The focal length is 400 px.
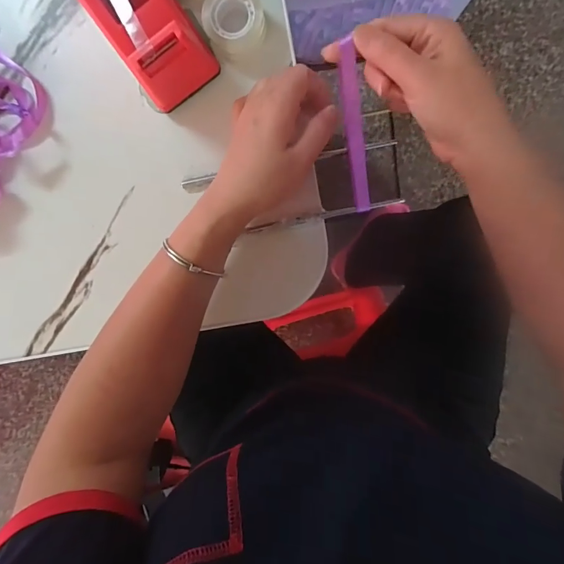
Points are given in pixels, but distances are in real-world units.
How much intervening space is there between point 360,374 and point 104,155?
415mm

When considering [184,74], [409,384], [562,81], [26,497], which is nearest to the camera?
[26,497]

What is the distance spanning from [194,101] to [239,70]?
0.046 m

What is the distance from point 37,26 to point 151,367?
1.021 ft

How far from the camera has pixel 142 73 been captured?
0.913ft

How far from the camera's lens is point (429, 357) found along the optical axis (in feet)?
1.728

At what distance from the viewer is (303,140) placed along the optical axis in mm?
281

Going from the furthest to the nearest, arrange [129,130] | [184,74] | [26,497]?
[129,130] > [184,74] > [26,497]

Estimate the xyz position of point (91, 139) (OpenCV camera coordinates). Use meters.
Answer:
(-0.168, -0.126, 0.352)

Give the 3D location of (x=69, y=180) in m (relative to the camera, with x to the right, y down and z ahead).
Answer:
(-0.190, -0.091, 0.356)

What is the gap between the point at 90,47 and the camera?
34.2 cm

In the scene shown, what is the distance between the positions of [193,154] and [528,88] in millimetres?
1018

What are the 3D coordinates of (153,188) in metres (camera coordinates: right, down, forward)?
(-0.112, -0.082, 0.350)

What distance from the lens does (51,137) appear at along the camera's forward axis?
352 mm

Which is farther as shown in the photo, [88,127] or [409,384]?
[409,384]

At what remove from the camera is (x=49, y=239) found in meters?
0.361

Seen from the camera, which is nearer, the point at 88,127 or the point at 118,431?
the point at 118,431

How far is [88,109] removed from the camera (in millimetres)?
351

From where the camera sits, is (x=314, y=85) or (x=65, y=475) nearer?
(x=65, y=475)

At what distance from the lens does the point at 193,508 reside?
0.272m

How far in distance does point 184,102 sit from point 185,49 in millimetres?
61

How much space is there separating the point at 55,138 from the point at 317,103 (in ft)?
0.764

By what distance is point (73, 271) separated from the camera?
36.5cm
